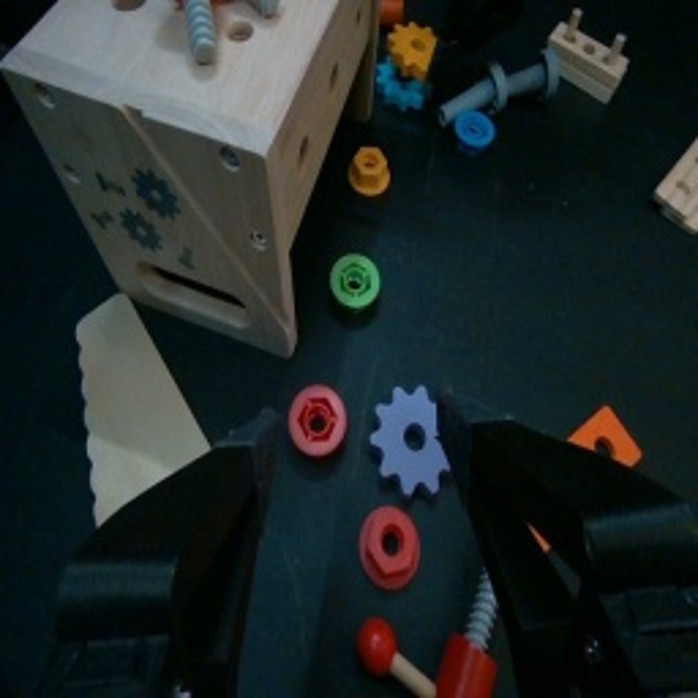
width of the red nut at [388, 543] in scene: 0.028m
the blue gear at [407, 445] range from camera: 0.239m
